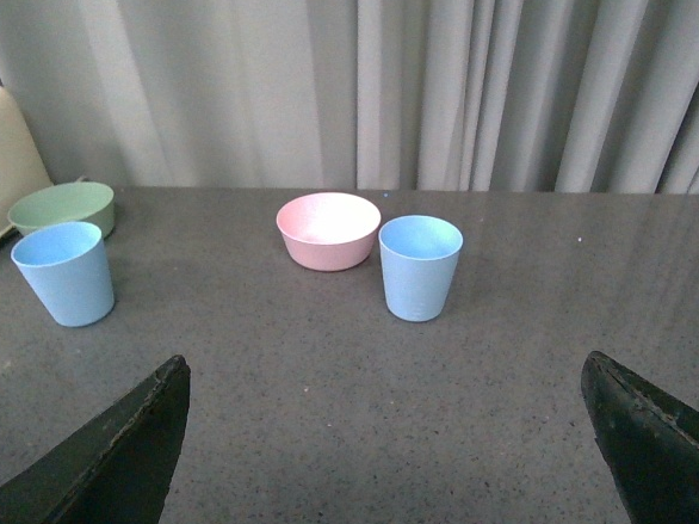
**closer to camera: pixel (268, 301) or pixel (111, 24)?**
pixel (268, 301)

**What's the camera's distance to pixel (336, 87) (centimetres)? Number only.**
63

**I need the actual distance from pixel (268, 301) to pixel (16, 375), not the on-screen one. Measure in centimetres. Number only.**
23

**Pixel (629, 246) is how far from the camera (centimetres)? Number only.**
58

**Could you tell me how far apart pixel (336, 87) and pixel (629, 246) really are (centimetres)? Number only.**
42

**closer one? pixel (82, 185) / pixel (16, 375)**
pixel (16, 375)

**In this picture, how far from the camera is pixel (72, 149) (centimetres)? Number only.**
73

